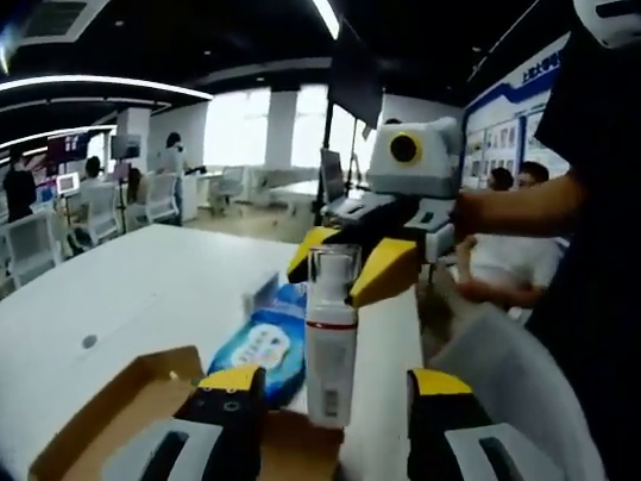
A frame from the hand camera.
### Is the point at (x=269, y=460) more than 9 cm from where the picture was taken? (yes/no)
yes

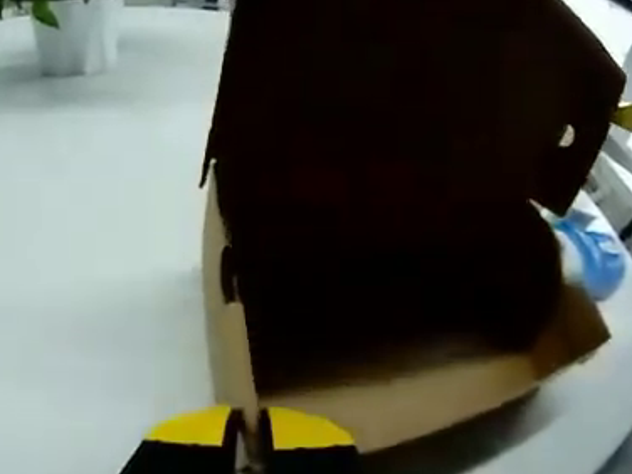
### Is the point at (x=15, y=389) more than 27 cm from where the picture was taken? (yes/no)
no

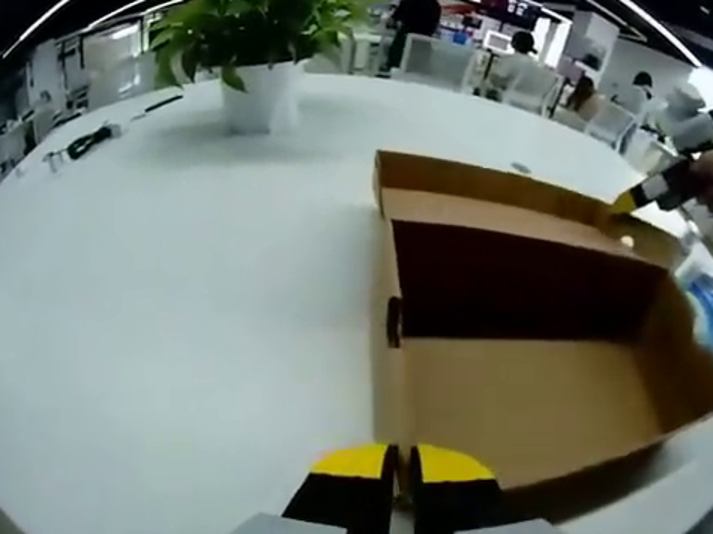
### Is the point at (x=266, y=527) more than 9 cm from where the picture was taken? (yes/no)
no

